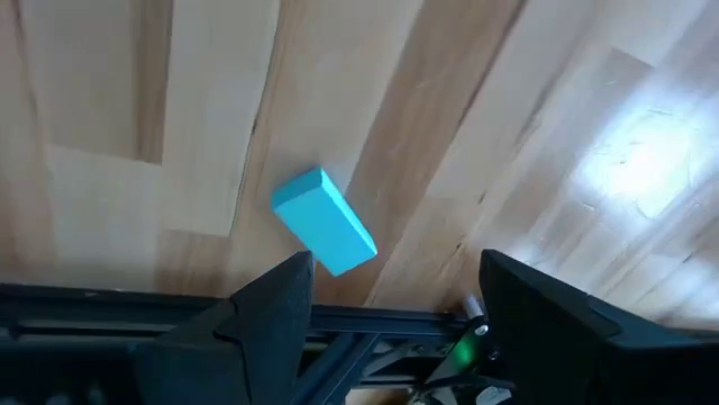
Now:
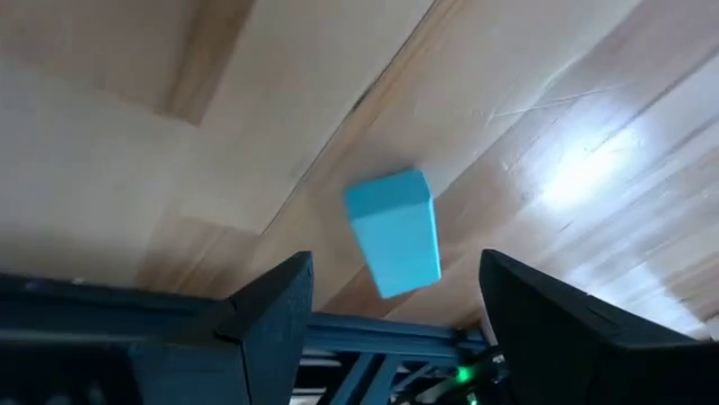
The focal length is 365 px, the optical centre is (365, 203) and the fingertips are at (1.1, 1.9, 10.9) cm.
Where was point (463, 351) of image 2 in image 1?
[451, 329]
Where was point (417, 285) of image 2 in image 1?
[359, 261]
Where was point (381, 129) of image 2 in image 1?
[279, 142]
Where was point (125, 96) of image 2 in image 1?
[105, 149]
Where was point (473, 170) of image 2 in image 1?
[365, 161]
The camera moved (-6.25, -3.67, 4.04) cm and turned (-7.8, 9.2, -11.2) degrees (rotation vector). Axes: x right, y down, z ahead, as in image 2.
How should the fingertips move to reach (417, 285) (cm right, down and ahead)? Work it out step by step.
Match in image 1: (359, 261)
Lens distortion: small
Without the rotation = (359, 261) rotated by (7.8, -9.2, 11.2) degrees = (294, 204)
Disparity in x = 294 - 417 = -123 px
Pixels from centre = 294 - 365 = -71 px
Depth = (focal length × move right - pixels from centre × move ahead) / disparity = (365 × (-6.25) - (-71) × 4.04) / (-123) = (-2281.25 - (-286.84)) / (-123) = -1994.41 / (-123) = 16.2 cm
Right of the camera = (x - centre x) × depth / focal length = (417 - 365) × 16.2 / 365 = 2.3 cm
Down from the camera = (y - centre y) × depth / focal length = (285 - 203) × 16.2 / 365 = 3.6 cm
From the fingertips = (right, down, depth) - fingertips = (2.3, 3.6, 16.2) - (1.1, 1.9, 10.9) = (1.2, 1.7, 5.3) cm
Between the fingers? no
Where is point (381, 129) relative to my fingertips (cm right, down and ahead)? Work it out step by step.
Match in image 1: (279, 142)
Lens distortion: small
Without the rotation = (279, 142) rotated by (7.8, -9.2, 11.2) degrees = (230, 62)
Disparity in x = 230 - 381 = -151 px
Pixels from centre = 230 - 365 = -135 px
Depth = (focal length × move right - pixels from centre × move ahead) / disparity = (365 × (-6.25) - (-135) × 4.04) / (-151) = (-2281.25 - (-545.4)) / (-151) = -1735.85 / (-151) = 11.5 cm
Right of the camera = (x - centre x) × depth / focal length = (381 - 365) × 11.5 / 365 = 0.5 cm
Down from the camera = (y - centre y) × depth / focal length = (129 - 203) × 11.5 / 365 = -2.3 cm
From the fingertips = (right, down, depth) - fingertips = (0.5, -2.3, 11.5) - (1.1, 1.9, 10.9) = (-0.6, -4.2, 0.6) cm
Between the fingers? no
